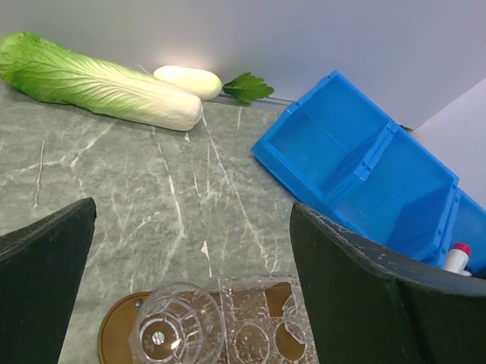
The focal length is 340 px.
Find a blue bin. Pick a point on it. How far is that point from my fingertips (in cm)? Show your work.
Where the fingertips would meet: pixel (191, 209), depth ≈ 14.9 cm
Blue bin: pixel (327, 138), depth ≈ 71.9 cm
Ahead = object depth − fingertip depth = 71.9 − 14.9 = 57.0 cm
Right of the fingertips ≈ 26.3 cm
Down from the fingertips ≈ -8.2 cm
Straight-line distance = √(ahead² + right² + down²) = √(57.0² + 26.3² + (-8.2)²) = 63.3 cm
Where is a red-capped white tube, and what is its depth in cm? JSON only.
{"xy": [457, 256], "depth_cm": 59.6}
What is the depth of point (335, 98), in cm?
67.7
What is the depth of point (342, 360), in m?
0.09
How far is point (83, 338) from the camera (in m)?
0.38
